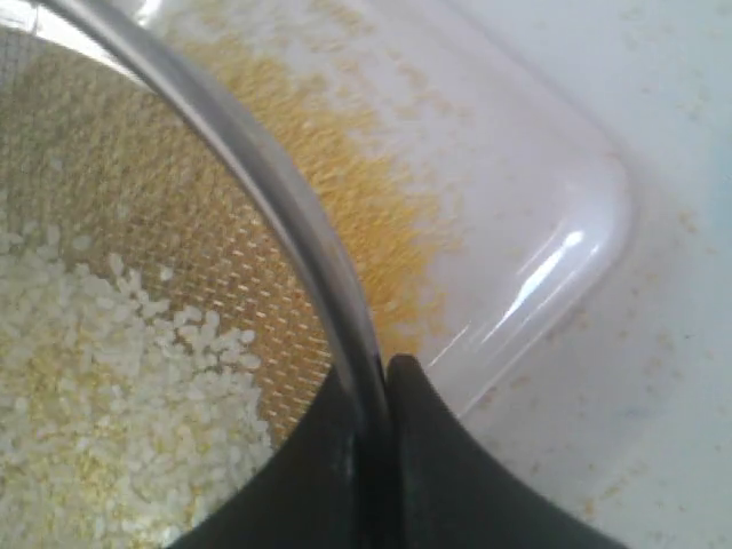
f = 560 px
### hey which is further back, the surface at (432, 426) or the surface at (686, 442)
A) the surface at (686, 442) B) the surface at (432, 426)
A)

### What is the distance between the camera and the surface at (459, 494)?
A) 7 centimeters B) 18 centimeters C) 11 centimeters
A)

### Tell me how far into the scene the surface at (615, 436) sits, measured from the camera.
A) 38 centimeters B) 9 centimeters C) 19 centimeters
C)

